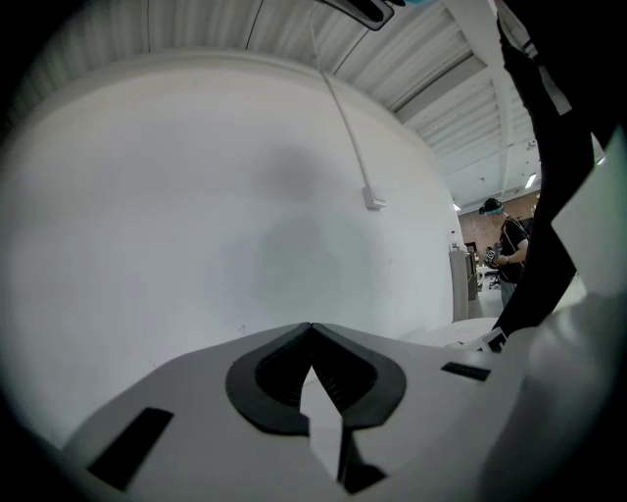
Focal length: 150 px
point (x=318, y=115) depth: 54.0 centimeters
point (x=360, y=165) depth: 58.8 centimeters
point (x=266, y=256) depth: 35.2 centimeters
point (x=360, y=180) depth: 56.3 centimeters
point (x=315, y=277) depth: 40.2 centimeters
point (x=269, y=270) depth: 35.0 centimeters
